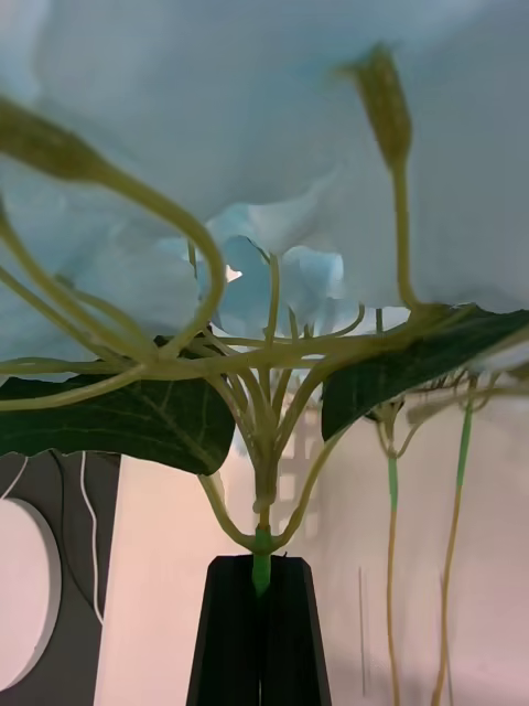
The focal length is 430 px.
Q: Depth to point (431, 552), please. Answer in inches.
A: Its depth is about 11.2 inches.
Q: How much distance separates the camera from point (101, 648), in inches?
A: Maybe 14.4 inches.
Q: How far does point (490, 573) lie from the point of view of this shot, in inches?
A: The depth is 10.6 inches.
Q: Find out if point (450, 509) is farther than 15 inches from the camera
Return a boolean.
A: false
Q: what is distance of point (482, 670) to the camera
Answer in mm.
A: Somewhere near 256 millimeters.
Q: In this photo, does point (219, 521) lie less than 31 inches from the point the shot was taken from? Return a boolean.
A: true
